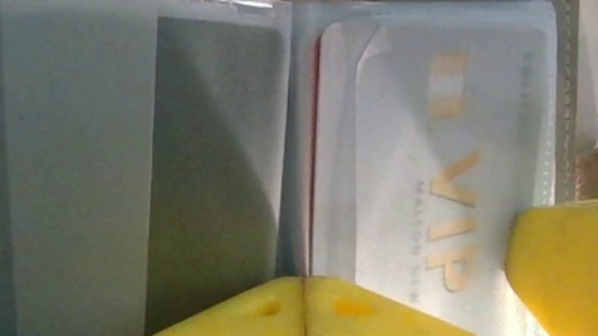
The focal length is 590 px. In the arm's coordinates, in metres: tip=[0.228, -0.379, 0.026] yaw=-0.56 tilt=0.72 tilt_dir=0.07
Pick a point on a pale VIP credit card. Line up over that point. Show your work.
Pale VIP credit card: pixel (434, 124)
Going straight down, the gripper lands at: (283, 298)
Offset right in the image ≈ 0.030 m
Offset up in the image ≈ 0.027 m
Image right, in the arm's axes = (cos(yaw), sin(yaw)) = (cos(-0.56), sin(-0.56)) = (0.847, -0.531)
Image up, in the arm's axes = (-sin(yaw), cos(yaw)) = (0.531, 0.847)
Move = offset right * image right + offset up * image up = 0.030 * (0.847, -0.531) + 0.027 * (0.531, 0.847) = (0.040, 0.007) m
New position = tip + move = (0.228, -0.379) + (0.040, 0.007) = (0.268, -0.372) m
Length of the move = sqrt(0.040^2 + 0.007^2) = 0.041 m
Lined up to begin with (within 0.02 m)? 0.041 >= 0.02, so no
